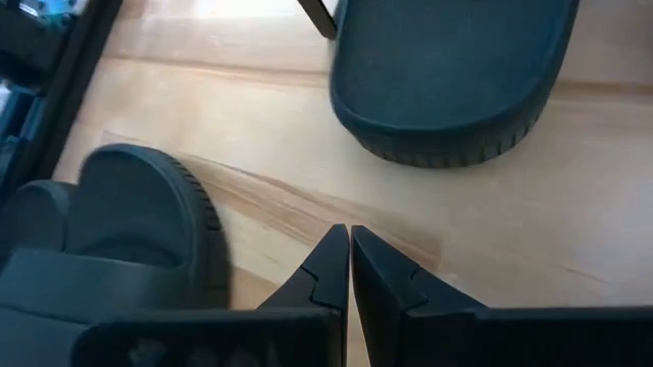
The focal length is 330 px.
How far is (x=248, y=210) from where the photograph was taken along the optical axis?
167 millimetres

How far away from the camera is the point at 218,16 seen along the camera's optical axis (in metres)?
0.217

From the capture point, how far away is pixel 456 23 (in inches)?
4.37

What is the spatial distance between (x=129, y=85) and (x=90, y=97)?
4.9 centimetres

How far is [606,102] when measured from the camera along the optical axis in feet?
0.356

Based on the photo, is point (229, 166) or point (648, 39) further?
point (229, 166)

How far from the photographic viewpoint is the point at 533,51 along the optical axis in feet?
0.320

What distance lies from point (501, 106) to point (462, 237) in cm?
4.8

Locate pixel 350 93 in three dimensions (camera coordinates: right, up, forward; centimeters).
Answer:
(0.9, 3.4, 12.3)

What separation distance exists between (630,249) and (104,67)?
342 millimetres

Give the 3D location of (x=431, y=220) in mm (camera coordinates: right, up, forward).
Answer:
(40, -14, 126)

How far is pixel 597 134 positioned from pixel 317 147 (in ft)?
0.346

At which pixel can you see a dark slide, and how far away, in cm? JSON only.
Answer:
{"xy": [449, 71], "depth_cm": 10.9}

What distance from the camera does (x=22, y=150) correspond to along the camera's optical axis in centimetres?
24.3

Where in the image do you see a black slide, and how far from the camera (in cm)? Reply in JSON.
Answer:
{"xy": [122, 224], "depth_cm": 16.2}

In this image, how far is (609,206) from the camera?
0.102 meters

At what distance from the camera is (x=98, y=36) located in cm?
27.1

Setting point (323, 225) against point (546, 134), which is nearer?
point (546, 134)

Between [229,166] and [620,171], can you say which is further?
[229,166]
